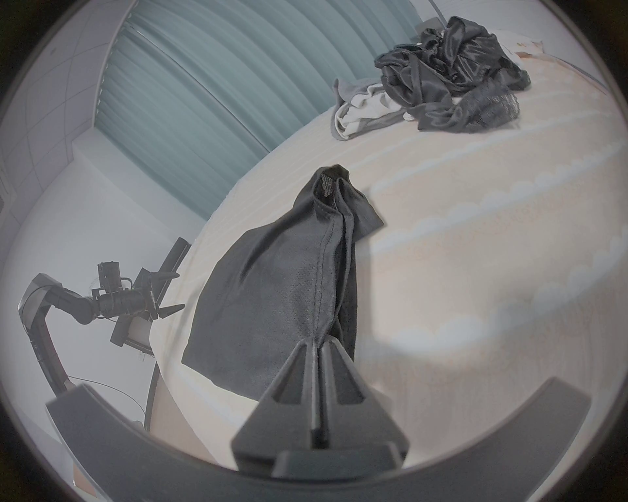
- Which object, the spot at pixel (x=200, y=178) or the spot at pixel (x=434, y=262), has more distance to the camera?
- The spot at pixel (x=200, y=178) is the farther one.
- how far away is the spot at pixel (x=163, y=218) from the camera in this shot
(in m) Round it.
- Depth: 1.84 m.
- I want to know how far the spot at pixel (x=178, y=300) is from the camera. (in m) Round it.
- I'd estimate 0.50 m.
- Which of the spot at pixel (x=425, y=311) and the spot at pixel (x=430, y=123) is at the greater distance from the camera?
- The spot at pixel (x=430, y=123) sits farther back.
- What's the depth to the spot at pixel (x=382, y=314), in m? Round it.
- It's about 0.10 m away.
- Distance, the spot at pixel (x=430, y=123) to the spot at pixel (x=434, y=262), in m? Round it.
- approx 0.19 m
